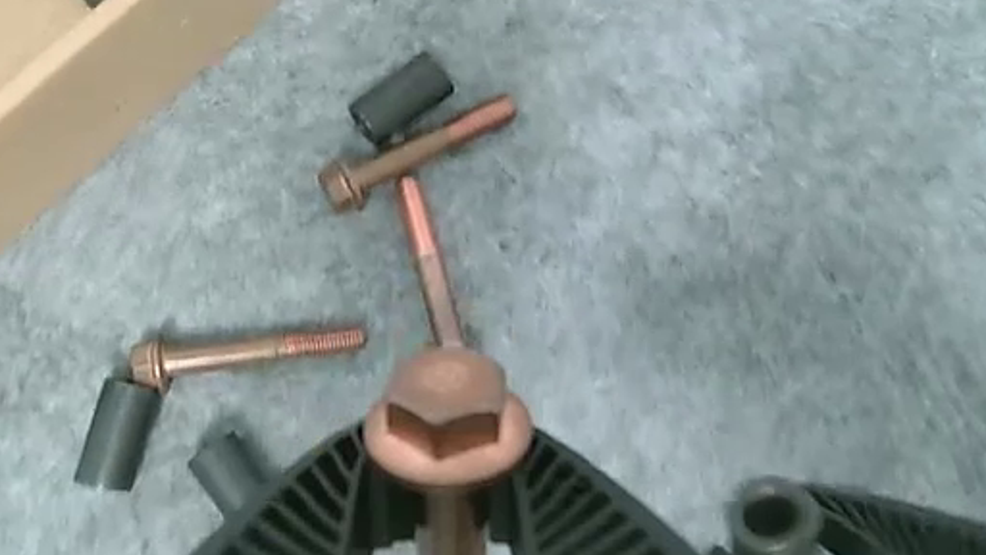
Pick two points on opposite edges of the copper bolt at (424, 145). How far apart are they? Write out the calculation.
Actual span ≈ 7.6 cm
Edge pixels: (326, 195), (514, 101)
Apparent span = √((514 - 326)² + (195 - 101)²) = 210 px
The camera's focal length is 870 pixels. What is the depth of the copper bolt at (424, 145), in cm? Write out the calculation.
Depth = focal length · actual span / apparent span = 870 · 7.6 / 210 = 31.5 cm
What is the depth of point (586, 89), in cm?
32.7
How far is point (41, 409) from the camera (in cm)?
28.8
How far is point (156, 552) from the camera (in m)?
0.287
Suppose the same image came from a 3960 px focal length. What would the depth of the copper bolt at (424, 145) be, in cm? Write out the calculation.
Depth = focal length · actual span / apparent span = 3960 · 7.6 / 210 = 143.3 cm
